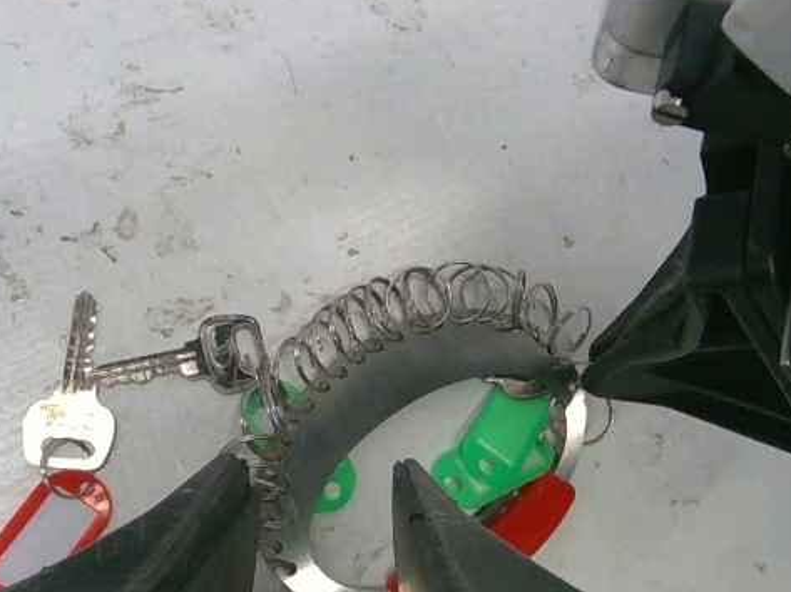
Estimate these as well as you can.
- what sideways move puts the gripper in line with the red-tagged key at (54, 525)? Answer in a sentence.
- I'd say 0.077 m to the left.
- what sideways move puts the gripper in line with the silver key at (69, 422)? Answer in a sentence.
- I'd say 0.075 m to the left.
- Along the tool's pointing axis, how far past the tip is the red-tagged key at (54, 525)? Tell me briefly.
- Roughly 0.017 m ahead of the tips.
